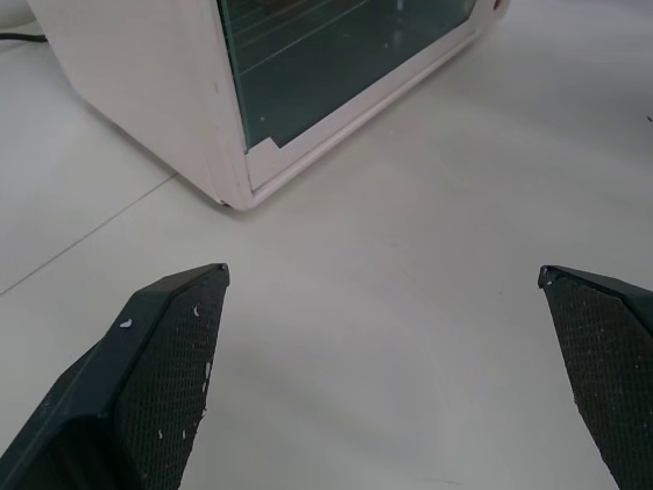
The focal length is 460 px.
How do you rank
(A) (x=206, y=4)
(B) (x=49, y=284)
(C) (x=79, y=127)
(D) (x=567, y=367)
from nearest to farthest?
(D) (x=567, y=367) < (A) (x=206, y=4) < (B) (x=49, y=284) < (C) (x=79, y=127)

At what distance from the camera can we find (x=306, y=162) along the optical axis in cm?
29.3

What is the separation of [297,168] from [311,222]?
36 mm

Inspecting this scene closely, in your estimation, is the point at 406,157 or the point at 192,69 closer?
the point at 192,69

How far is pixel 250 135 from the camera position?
250 millimetres

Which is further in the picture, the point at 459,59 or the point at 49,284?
the point at 459,59

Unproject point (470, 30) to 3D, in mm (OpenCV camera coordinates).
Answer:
(114, -170, 357)

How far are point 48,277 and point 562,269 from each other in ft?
0.901

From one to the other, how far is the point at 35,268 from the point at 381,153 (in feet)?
0.752

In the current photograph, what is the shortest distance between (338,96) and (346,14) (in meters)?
0.048

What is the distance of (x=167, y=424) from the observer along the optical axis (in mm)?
71

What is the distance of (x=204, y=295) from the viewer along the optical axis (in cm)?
8.9

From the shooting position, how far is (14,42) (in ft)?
1.339

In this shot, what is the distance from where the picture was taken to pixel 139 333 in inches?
2.70

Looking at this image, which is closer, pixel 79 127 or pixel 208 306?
pixel 208 306

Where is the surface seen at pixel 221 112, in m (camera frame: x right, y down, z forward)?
(-0.051, -0.064, 0.224)

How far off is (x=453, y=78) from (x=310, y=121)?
0.158 m

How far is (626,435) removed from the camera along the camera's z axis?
71 mm

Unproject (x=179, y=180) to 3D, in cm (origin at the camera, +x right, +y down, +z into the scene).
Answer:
(-9.9, -4.3, 31.3)

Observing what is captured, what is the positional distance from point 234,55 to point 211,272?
0.149 m

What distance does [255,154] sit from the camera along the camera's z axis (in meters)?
0.260

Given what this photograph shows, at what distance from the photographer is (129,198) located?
30.5 cm

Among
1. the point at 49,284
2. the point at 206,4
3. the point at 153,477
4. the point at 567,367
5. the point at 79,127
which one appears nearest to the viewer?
the point at 153,477
